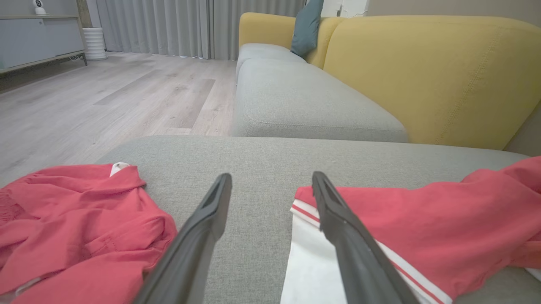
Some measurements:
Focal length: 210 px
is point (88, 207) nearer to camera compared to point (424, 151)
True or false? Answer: True.
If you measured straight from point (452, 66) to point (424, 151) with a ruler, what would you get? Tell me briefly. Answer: Somewhere around 34.9 cm.
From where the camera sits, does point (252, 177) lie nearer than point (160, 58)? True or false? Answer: True.
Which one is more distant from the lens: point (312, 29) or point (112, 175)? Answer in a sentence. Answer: Point (312, 29) is the farther one.
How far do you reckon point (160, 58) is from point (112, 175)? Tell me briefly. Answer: 347.4 cm or so.
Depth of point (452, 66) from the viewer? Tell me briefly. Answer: Around 57.1 cm.
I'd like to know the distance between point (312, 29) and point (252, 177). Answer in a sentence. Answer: That's roughly 173.3 cm.
